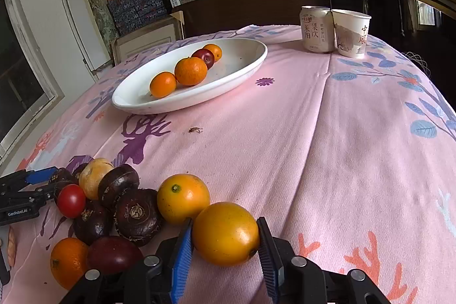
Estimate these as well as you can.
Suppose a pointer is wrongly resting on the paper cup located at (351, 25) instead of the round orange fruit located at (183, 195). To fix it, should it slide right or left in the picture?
left

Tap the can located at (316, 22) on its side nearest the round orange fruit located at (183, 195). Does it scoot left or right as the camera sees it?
right

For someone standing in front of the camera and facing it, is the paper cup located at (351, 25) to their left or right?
left

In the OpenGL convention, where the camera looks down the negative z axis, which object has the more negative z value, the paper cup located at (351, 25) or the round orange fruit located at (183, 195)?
the paper cup

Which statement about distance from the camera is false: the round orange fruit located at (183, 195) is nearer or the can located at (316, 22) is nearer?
the can is nearer

